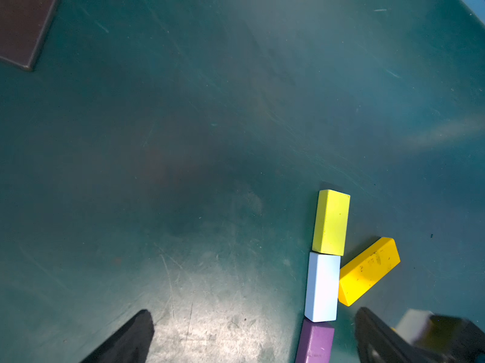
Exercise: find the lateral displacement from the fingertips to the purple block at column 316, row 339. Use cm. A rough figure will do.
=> Right: 6 cm
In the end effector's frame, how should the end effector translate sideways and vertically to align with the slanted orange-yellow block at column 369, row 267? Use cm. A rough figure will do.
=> Right: 13 cm / down: 8 cm
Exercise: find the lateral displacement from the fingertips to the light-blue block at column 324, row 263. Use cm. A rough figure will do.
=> Right: 7 cm
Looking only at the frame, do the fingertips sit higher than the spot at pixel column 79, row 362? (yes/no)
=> Yes
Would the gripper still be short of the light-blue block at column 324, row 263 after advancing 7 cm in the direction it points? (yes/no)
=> Yes
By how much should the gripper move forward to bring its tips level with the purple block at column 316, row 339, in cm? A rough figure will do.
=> About 5 cm
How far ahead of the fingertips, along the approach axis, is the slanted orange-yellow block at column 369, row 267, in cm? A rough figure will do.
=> About 10 cm
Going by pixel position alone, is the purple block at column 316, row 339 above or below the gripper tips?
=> Below
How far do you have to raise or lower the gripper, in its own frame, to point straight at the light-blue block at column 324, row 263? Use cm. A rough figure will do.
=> Down: 6 cm
